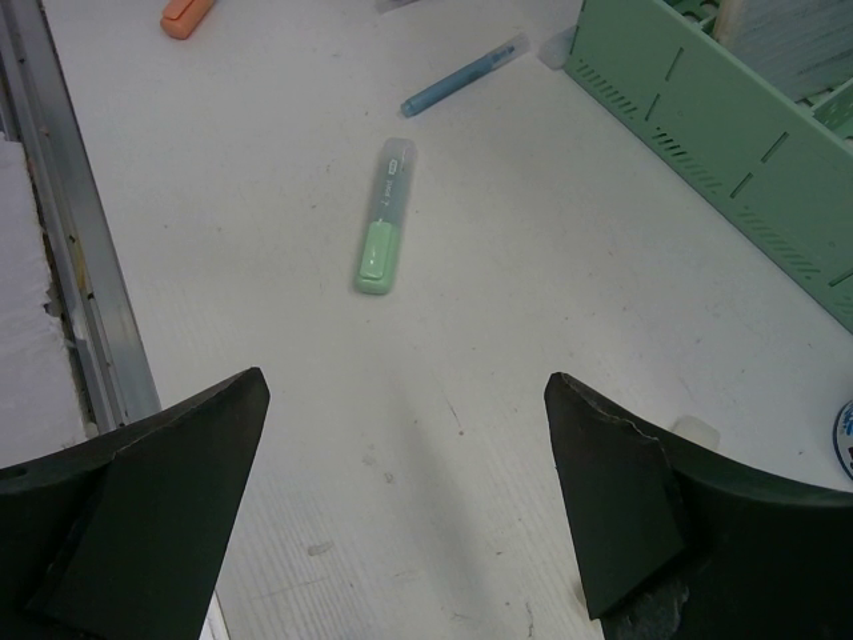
Which way the orange-ended highlighter at <173, 26> moves to reach the green highlighter at <377, 270>, left or right in the image: right.
For the green highlighter at <377, 270> versus the orange-ended highlighter at <173, 26> in the camera frame, the vertical direction is down.
